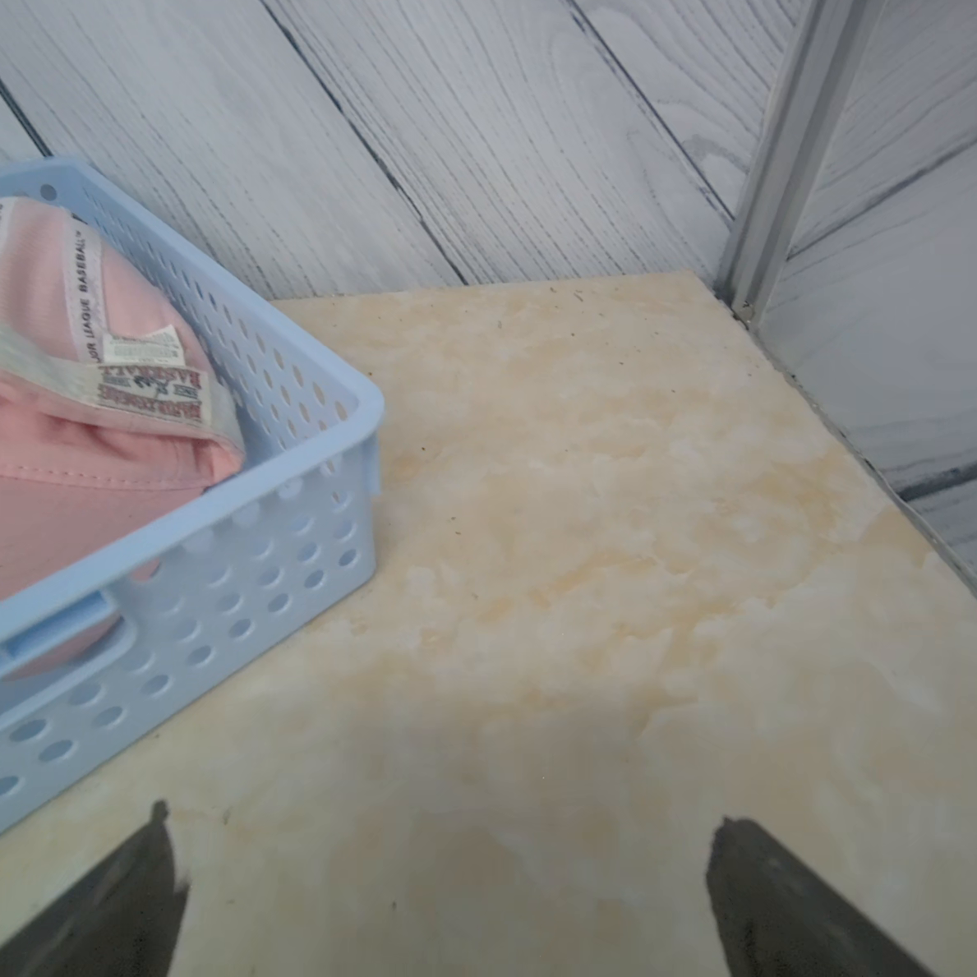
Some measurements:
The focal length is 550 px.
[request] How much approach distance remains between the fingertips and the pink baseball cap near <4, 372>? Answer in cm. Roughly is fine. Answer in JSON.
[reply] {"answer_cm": 12}
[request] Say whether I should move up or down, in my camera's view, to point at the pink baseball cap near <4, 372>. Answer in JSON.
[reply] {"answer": "up"}
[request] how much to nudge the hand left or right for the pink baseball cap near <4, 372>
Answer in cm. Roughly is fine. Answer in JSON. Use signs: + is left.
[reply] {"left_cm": 15}
